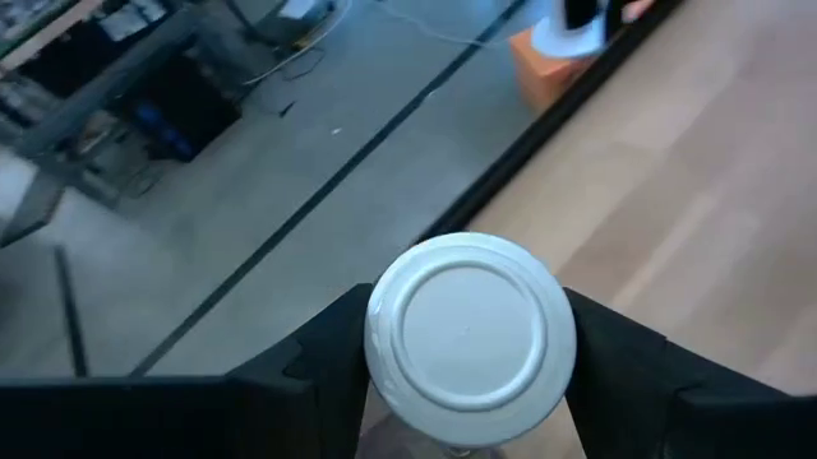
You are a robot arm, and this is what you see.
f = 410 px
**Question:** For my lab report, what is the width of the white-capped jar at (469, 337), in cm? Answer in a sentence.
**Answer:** The true width of the white-capped jar at (469, 337) is 4.4 centimeters.

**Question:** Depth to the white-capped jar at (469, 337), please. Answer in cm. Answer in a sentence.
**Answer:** From the viewpoint of this photo, the white-capped jar at (469, 337) is 8.5 centimeters away.

